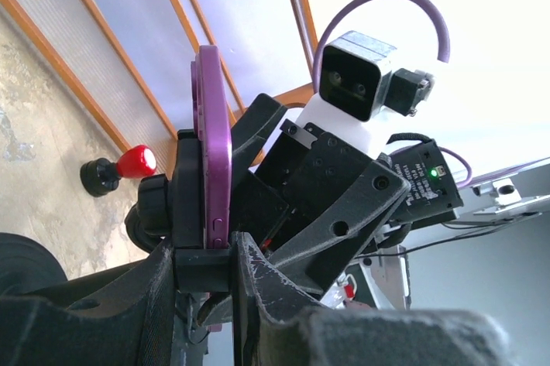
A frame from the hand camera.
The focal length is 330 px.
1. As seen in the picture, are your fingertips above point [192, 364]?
Yes.
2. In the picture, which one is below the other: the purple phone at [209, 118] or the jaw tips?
The jaw tips.
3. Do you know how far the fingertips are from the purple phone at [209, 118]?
Approximately 6.6 centimeters.
